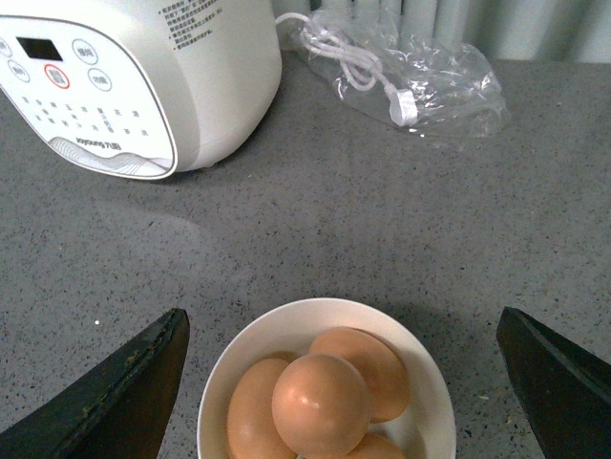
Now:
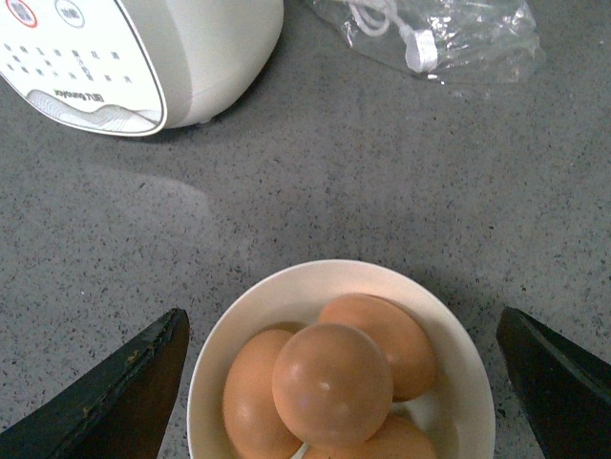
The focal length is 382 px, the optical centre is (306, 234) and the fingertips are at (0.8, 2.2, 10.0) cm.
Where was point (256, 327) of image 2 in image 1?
[256, 356]
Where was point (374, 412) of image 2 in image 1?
[356, 428]
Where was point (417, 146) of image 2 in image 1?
[399, 193]
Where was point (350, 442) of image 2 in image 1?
[336, 454]
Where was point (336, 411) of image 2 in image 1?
[325, 427]
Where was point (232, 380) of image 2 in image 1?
[236, 402]
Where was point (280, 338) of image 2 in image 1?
[277, 366]
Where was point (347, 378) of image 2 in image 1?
[334, 399]
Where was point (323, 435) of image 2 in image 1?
[313, 448]
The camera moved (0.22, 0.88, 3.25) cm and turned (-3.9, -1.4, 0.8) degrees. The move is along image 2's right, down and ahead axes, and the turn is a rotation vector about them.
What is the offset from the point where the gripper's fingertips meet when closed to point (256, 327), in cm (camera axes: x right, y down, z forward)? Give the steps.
Match in image 1: (256, 356)
Lens distortion: small
With the camera's turn undone = (256, 356) rotated by (3.9, 1.4, -0.8) degrees = (268, 328)
Disparity in x = 268 - 256 = 12 px
Pixels from centre = 268 - 306 = -38 px
Depth = (focal length * move right - pixels from centre * move ahead) / disparity = (382 * 0.22 - (-38) * 3.25) / 12 = (84.04 - (-123.5)) / 12 = 207.54 / 12 = 17.3 cm
Right of the camera = (x - centre x) * depth / focal length = (256 - 306) * 17.3 / 382 = -2.3 cm
Down from the camera = (y - centre y) * depth / focal length = (327 - 234) * 17.3 / 382 = 4.2 cm
From the fingertips = (right, down, depth) - fingertips = (-2.3, 4.2, 17.3) - (0.8, 2.2, 10.0) = (-3.1, 2.0, 7.3) cm
Would the fingertips close on that exact spot? no
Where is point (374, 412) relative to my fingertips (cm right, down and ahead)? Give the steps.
Match in image 1: (356, 428)
Lens distortion: small, but the shift is too small to rely on once the turn is undone
Depth by eye: about 12.1 cm
Right of the camera = (x - centre x) * depth / focal length = (374 - 306) * 12.1 / 382 = 2.2 cm
Down from the camera = (y - centre y) * depth / focal length = (412 - 234) * 12.1 / 382 = 5.6 cm
From the fingertips = (right, down, depth) - fingertips = (2.2, 5.6, 12.1) - (0.8, 2.2, 10.0) = (1.4, 3.4, 2.1) cm
Would the fingertips close on that exact spot? no
